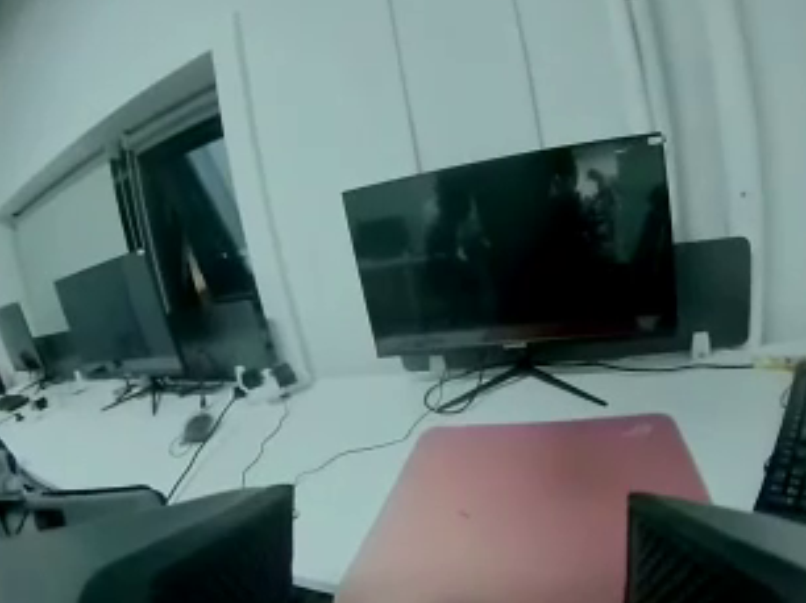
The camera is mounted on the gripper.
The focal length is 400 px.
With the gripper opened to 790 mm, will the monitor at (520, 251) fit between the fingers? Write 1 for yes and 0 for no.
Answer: 1
